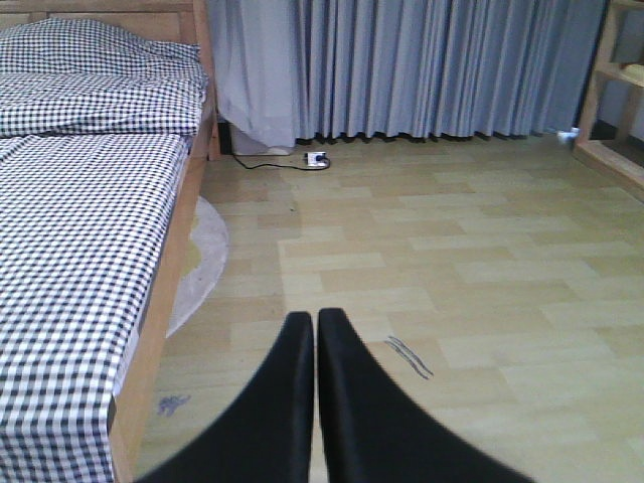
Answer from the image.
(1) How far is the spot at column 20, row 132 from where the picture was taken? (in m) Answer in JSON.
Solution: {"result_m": 1.59}
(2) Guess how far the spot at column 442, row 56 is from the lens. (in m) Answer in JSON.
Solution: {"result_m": 2.65}
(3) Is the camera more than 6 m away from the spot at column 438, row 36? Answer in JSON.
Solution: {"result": false}
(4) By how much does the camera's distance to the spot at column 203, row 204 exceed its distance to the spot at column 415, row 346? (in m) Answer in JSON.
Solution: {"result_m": 0.72}
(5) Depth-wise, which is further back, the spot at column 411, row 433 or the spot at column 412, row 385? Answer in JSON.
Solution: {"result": "spot at column 412, row 385"}
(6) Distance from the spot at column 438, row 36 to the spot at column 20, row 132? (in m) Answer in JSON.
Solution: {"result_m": 1.99}
